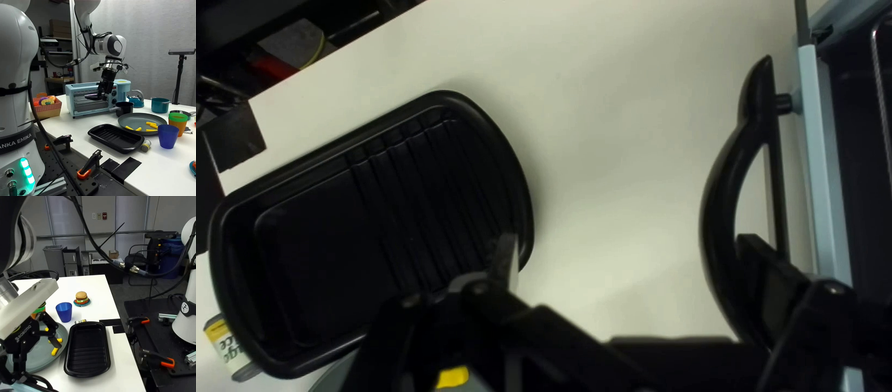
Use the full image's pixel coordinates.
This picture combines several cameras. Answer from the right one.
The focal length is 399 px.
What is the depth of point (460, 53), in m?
0.34
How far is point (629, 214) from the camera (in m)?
0.31
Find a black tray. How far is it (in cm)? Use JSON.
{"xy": [375, 229], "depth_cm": 33.1}
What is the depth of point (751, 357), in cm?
9.0
